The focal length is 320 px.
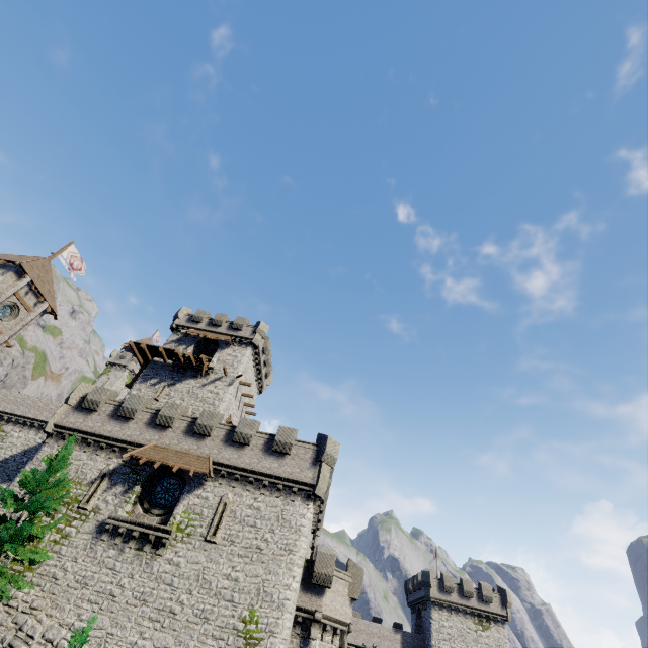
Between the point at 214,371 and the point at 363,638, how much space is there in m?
40.3

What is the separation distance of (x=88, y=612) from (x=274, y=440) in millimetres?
12777

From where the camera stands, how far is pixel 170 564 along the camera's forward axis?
18672mm

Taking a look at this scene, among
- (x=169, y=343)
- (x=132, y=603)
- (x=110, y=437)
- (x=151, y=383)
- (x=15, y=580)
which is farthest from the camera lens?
(x=169, y=343)

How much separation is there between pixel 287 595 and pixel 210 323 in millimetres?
28588

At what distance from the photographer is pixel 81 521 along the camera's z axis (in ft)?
65.2

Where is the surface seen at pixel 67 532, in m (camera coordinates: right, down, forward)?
(-15.42, 12.50, 19.47)

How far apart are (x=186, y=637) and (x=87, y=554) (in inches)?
296

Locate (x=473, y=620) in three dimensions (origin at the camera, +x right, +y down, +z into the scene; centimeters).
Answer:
(1942, 3850, 4212)

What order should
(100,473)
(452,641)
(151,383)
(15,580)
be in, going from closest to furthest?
(15,580) < (100,473) < (151,383) < (452,641)

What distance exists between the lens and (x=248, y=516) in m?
20.6

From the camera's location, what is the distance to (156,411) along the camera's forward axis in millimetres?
24922

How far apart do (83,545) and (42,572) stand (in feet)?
6.73

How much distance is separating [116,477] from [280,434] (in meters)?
11.2

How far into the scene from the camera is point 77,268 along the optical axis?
136 ft

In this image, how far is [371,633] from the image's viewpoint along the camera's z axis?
139 feet

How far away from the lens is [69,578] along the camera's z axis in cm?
1795

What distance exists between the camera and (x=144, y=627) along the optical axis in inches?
661

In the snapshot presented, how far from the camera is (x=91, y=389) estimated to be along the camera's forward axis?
85.5 feet

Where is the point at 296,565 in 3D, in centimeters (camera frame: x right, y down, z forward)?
(-164, 1421, 1906)

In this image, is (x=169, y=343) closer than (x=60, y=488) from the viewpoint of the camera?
No

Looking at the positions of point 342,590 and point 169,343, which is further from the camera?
point 169,343

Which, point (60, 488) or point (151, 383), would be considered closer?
point (60, 488)
